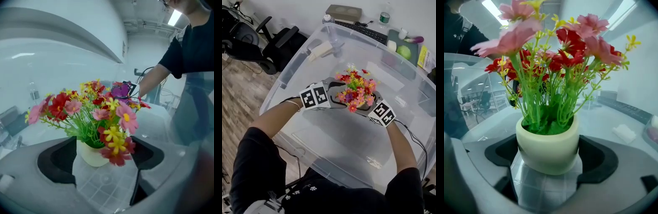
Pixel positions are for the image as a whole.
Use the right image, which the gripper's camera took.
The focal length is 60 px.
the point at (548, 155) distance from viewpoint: 2.3 inches.
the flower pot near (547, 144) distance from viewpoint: 2.3 inches.
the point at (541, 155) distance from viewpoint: 2.3 inches.
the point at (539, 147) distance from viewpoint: 2.3 inches.
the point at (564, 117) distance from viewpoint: 3.5 inches.
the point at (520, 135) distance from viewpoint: 2.7 inches.
